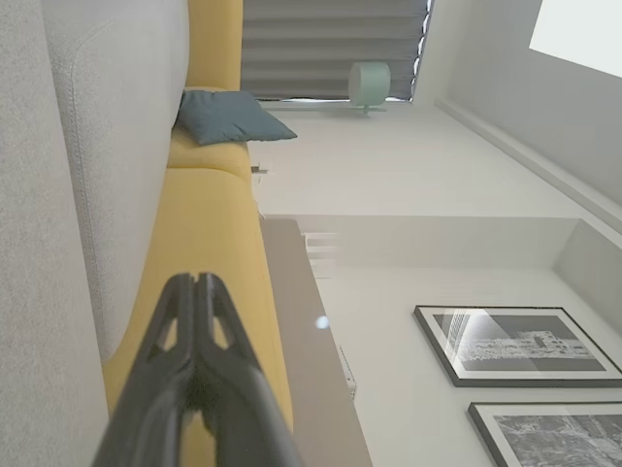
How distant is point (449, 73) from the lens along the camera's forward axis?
13.198ft

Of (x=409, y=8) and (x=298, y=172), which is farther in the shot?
(x=409, y=8)

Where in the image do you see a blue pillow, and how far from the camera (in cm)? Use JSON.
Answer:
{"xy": [230, 116], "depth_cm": 198.7}

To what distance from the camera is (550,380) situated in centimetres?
185.4

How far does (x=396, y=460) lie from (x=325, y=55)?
10.097 feet

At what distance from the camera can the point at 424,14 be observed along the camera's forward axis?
380.4 cm

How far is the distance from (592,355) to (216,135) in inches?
64.60

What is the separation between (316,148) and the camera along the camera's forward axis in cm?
297.9

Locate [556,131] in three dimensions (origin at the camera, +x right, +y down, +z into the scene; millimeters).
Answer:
(1306, -554, 2965)

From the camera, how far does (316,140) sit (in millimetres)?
3113

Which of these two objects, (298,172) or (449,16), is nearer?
(298,172)

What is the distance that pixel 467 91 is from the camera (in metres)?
3.85

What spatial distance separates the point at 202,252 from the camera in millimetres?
1230

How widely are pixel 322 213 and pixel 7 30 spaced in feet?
6.42

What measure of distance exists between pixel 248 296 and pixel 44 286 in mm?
822

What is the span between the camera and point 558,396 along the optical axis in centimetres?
180.0

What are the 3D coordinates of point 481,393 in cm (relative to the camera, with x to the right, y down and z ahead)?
(56.7, 54.9, 177.5)

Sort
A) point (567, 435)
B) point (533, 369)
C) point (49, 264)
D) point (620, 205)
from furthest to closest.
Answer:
1. point (620, 205)
2. point (533, 369)
3. point (567, 435)
4. point (49, 264)
